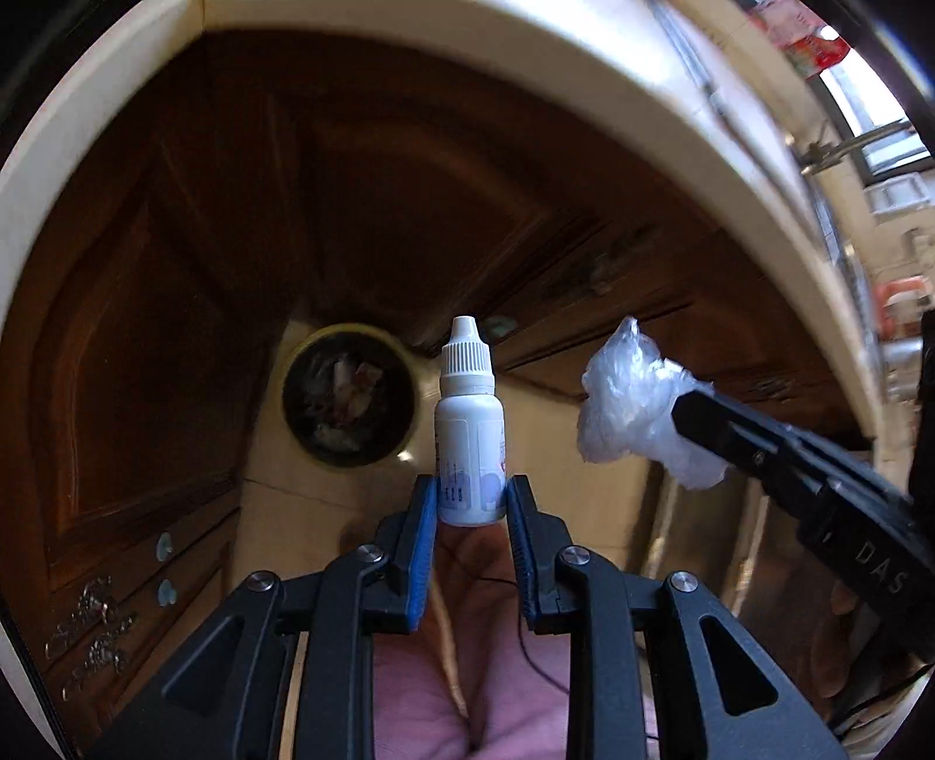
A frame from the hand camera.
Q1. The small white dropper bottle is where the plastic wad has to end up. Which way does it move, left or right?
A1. left

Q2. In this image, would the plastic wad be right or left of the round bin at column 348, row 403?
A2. right

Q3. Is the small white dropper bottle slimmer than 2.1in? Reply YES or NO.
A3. YES

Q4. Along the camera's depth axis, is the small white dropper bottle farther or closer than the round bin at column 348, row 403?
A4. closer

